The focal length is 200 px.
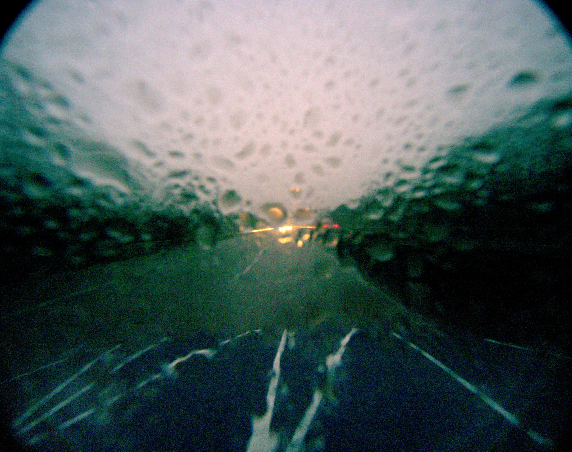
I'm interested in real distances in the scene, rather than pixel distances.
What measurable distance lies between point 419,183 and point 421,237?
179 ft

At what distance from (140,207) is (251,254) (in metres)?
35.2

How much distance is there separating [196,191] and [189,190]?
8.08ft

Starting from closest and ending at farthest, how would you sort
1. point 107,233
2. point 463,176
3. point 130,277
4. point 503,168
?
point 130,277, point 107,233, point 503,168, point 463,176

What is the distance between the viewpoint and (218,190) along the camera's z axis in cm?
6759

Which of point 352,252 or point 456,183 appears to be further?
point 456,183

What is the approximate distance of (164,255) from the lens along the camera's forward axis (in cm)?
1362

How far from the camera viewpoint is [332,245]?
1402cm

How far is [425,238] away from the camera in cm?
573

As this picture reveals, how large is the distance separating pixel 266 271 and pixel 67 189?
3226 centimetres

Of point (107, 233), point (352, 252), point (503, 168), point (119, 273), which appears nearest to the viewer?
point (119, 273)

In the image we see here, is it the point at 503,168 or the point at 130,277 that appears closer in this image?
the point at 130,277

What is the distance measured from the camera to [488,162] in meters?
40.5

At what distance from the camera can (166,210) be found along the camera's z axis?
3847cm

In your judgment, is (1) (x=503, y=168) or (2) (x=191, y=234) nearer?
(2) (x=191, y=234)

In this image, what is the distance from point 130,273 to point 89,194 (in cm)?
4252

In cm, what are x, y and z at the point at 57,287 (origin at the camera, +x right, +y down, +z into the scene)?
(-727, 188, 637)

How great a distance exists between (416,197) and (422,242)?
50678 millimetres

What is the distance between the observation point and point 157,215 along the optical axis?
124ft

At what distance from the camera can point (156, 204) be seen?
132 feet

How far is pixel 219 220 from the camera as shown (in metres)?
67.7

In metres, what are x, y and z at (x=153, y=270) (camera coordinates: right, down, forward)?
(-5.54, 1.74, 8.36)

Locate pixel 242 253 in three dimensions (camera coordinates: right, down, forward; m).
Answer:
(-2.88, 1.60, 12.98)
